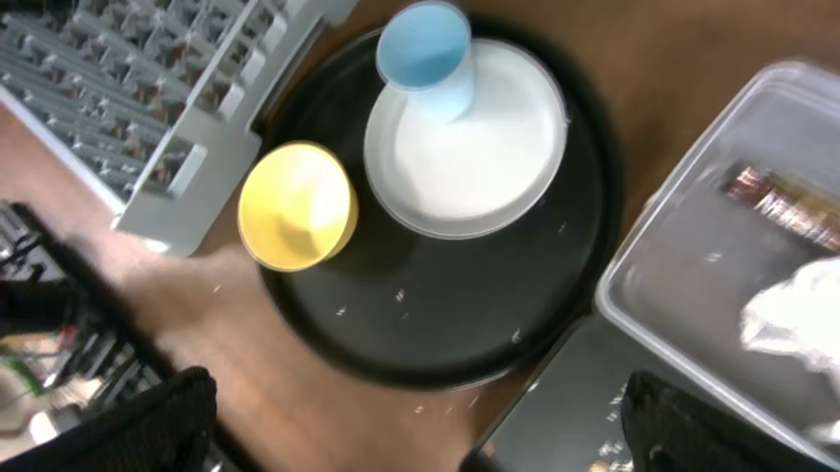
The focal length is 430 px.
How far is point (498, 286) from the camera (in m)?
0.39
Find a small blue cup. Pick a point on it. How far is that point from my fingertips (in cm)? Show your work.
Where the fingertips would meet: pixel (415, 391), depth ≈ 9.5 cm
Small blue cup: pixel (424, 59), depth ≈ 37.4 cm
Ahead = object depth - fingertip depth = 37.4 - 9.5 = 27.9 cm
Right of the fingertips ≈ 0.8 cm
Down from the fingertips ≈ -18.9 cm
Total distance = sqrt(ahead^2 + right^2 + down^2) = sqrt(27.9^2 + 0.8^2 + (-18.9)^2) = 33.7 cm
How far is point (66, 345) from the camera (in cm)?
48.5
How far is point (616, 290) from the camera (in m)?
0.34
